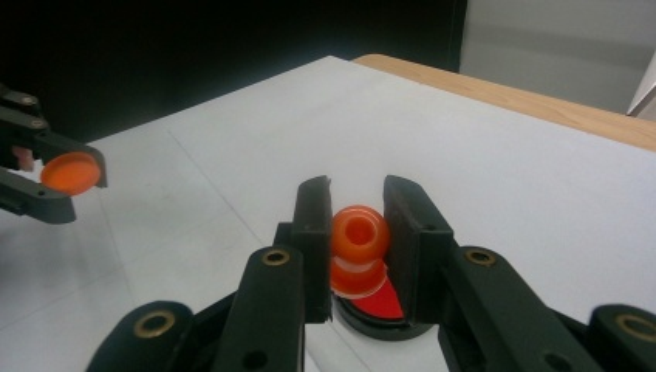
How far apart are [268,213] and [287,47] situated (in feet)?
1.857

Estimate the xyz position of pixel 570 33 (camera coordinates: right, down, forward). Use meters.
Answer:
(0.926, -0.580, 1.272)

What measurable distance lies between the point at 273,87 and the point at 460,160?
0.300 metres

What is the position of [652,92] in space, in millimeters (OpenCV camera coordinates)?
(1261, -362, 1301)

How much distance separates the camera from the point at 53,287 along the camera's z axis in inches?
9.58

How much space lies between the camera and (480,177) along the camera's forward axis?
0.281 meters

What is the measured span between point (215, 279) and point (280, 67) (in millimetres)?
608

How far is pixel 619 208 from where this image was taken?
0.778 ft

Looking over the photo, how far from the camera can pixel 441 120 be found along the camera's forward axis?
36.3 cm

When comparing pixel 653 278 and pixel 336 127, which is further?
pixel 336 127

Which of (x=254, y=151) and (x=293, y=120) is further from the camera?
(x=293, y=120)

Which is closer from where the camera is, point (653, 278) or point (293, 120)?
point (653, 278)

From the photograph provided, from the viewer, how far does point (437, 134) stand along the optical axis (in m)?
0.342

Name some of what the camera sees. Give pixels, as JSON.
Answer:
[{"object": "small orange bottle", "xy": [359, 236]}]

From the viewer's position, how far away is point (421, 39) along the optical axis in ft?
3.806

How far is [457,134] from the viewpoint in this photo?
33.8cm

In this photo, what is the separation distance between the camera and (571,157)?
11.35 inches

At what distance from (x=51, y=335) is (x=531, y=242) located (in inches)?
12.48
